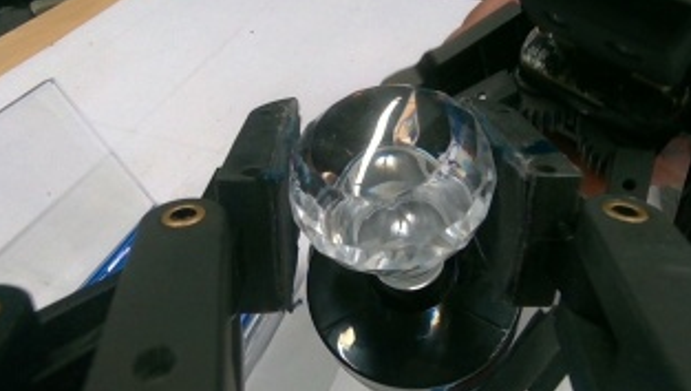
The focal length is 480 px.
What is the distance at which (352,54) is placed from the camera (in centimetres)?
40.3

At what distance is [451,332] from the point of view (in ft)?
0.33

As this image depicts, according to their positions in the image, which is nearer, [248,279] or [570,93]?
[248,279]

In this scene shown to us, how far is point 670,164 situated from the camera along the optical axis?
0.434 feet

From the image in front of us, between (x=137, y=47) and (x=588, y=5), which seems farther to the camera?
(x=137, y=47)

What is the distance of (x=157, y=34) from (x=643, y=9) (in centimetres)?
41.4

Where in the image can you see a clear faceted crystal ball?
(394,182)

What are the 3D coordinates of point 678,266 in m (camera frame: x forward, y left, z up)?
(0.064, -0.045, -0.010)

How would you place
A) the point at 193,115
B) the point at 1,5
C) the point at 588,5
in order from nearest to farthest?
the point at 588,5, the point at 193,115, the point at 1,5

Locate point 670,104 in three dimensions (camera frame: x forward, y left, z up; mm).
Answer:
(133, -93, 26)

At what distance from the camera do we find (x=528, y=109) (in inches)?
6.06

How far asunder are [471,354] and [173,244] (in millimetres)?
64

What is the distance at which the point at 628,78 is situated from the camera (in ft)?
0.46

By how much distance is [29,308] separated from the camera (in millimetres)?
63

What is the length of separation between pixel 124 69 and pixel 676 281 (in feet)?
1.38

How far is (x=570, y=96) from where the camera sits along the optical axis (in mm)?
145

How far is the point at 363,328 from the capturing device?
4.12 inches

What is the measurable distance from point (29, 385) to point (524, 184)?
7.6 cm
